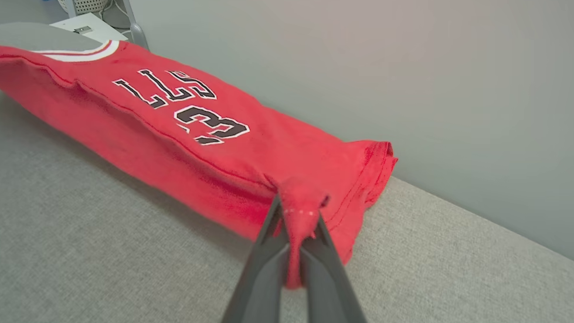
How far off is the spot at [485, 61] from whoever took this picture?
33 cm
which is deeper the spot at [463, 190] or the spot at [30, 269]
the spot at [463, 190]
More than 100 cm between the camera and the spot at [311, 75]?
no
Which is at less depth: the spot at [24, 286] or the spot at [469, 146]?
the spot at [24, 286]
Camera distance of the spot at [408, 105]?
42 cm
Q: distance between the spot at [485, 61] and the spot at [311, 75]?
25 cm
What's the as-the-crow-flies distance from the spot at [408, 105] to the spot at [469, 146]?
10 cm
